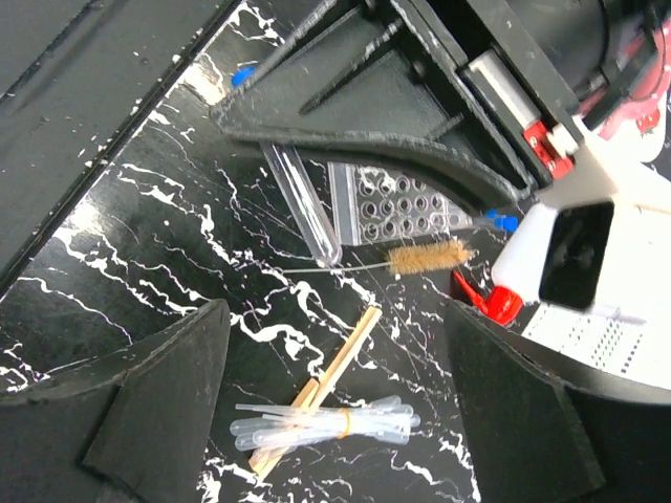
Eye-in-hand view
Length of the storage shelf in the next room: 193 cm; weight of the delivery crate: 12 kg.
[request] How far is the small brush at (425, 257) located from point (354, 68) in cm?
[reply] 27 cm
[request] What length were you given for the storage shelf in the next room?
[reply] 193 cm
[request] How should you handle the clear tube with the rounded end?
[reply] Grip it gently, as it may break
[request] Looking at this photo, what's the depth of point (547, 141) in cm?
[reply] 13 cm
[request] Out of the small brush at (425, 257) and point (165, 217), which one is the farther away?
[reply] the small brush at (425, 257)
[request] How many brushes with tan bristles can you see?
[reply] There is one brush with tan bristles.
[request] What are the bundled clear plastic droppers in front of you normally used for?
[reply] Transferring small amounts of liquid
